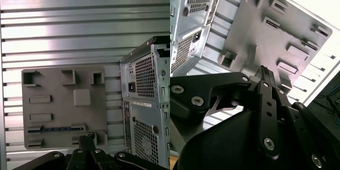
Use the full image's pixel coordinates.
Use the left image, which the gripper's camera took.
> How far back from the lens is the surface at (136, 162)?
about 9.4cm
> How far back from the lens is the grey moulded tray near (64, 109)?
about 36.2cm
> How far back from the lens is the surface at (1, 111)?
about 35.7cm
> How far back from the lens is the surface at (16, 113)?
about 36.0cm
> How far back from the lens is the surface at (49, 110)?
about 35.9cm
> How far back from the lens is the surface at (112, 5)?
about 39.4cm
